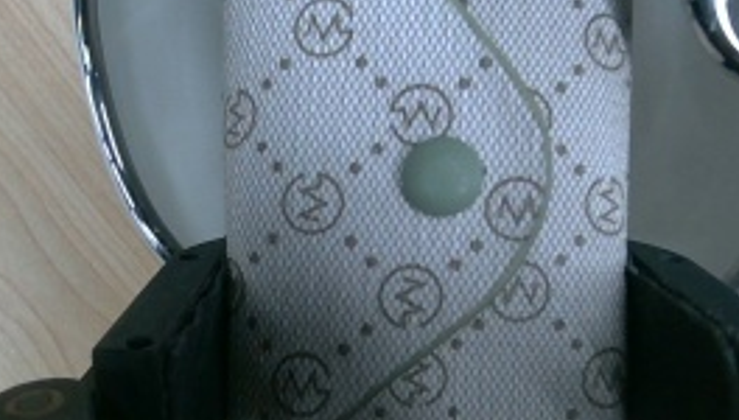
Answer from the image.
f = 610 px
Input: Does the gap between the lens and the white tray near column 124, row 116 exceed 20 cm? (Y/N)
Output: N
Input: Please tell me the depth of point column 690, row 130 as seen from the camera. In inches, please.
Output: Looks like 4.4 in.
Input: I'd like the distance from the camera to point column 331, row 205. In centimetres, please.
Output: 7.8 cm or so.
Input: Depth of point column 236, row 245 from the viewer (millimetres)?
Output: About 81 mm from the camera.
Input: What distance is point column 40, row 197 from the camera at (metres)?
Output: Depth: 0.169 m.
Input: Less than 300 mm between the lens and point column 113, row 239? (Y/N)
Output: Y
